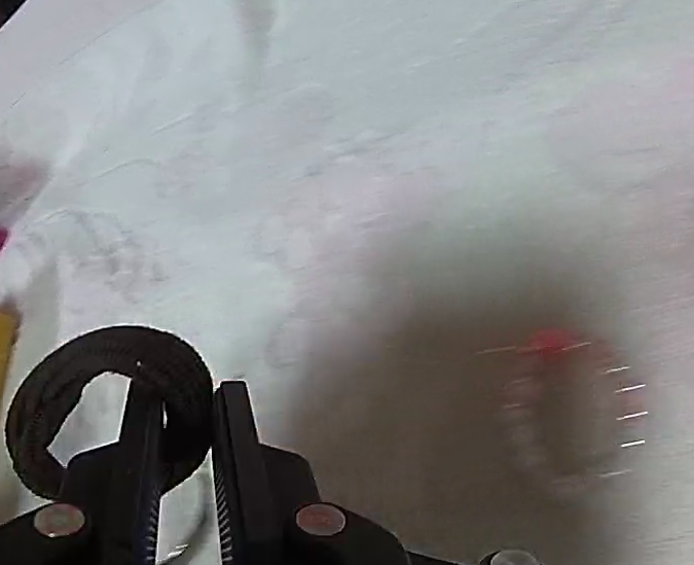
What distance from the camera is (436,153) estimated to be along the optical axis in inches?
9.66

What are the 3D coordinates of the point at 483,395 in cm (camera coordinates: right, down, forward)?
(4.4, 3.5, 19.3)

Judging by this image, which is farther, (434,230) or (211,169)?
(211,169)

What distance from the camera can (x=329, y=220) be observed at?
26.9 cm

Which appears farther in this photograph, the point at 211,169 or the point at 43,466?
the point at 211,169

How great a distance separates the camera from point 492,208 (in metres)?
0.22

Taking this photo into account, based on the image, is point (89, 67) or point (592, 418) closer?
point (592, 418)

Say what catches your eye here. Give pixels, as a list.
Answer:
- black bracelet [66,392]

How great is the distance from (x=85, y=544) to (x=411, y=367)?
15.0cm

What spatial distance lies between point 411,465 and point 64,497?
0.420 feet

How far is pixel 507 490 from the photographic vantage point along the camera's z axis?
0.17m

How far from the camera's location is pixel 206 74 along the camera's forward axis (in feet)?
1.37

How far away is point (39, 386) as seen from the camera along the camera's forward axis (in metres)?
0.11

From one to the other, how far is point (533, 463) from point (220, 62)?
336 millimetres

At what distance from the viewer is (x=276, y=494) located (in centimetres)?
9.2

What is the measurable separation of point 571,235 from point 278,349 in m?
0.13

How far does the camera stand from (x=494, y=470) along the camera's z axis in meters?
0.18

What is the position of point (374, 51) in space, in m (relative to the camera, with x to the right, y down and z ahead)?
(0.018, -0.114, 0.304)
